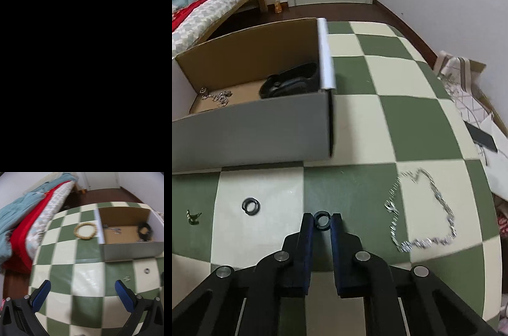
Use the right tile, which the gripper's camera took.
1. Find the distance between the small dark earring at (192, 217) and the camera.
~0.123 m
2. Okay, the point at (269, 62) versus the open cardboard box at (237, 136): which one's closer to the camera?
The open cardboard box at (237, 136)
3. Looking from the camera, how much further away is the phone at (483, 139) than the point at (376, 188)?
~0.326 m
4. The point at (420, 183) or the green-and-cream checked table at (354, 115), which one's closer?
The point at (420, 183)
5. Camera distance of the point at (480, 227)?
~0.129 m
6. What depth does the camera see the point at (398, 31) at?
~0.276 m
